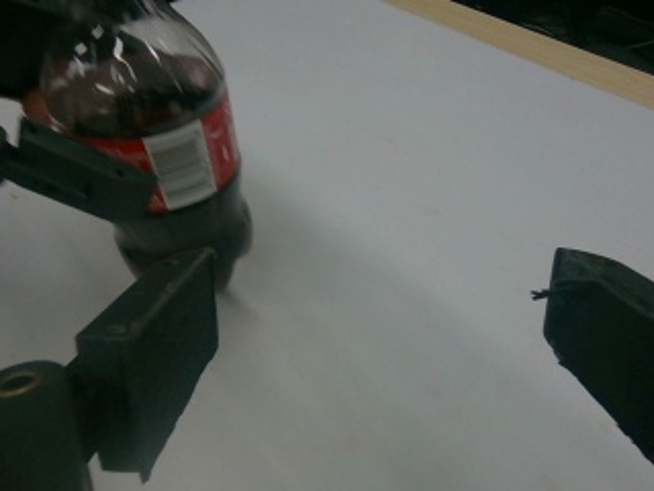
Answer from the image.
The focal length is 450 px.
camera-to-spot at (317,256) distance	0.27 m
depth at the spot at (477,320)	0.24 m
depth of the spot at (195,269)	0.09 m
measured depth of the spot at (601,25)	1.53 m
